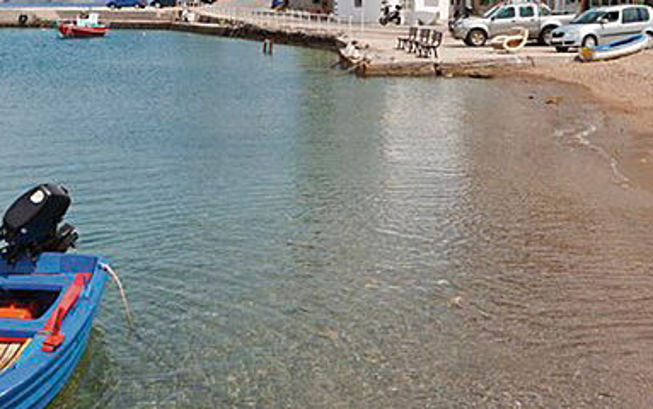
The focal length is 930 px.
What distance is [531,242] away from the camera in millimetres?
13832

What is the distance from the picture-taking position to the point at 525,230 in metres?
14.5

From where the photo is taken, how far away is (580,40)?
3932cm

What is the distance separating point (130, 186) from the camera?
60.7 feet

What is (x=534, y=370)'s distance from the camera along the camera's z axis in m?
9.40

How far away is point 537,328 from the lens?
10.5 metres

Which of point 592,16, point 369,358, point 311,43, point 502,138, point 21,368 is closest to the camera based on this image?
point 21,368

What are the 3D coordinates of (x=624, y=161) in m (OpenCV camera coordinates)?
(6.31, -0.93, 19.48)

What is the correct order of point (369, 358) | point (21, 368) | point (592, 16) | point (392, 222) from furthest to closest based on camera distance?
point (592, 16) > point (392, 222) > point (369, 358) > point (21, 368)

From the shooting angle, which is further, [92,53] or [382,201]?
[92,53]

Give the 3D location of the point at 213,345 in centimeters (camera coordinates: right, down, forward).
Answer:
(-123, 153, 1034)

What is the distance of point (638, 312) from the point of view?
35.4 feet

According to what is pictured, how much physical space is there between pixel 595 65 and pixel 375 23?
28275 mm

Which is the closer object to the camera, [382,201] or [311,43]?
[382,201]

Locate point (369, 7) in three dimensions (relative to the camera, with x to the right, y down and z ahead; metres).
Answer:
(2.94, -13.53, 62.68)

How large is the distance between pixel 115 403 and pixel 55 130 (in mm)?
18383

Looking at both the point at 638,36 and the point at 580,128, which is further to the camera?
the point at 638,36

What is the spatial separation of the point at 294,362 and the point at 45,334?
2.69m

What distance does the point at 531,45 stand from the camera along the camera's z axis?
44.2 metres

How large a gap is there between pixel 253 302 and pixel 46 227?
2.70 m

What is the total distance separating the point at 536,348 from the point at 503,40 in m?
33.9

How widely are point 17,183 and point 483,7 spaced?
45293 mm

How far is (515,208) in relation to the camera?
15.9m
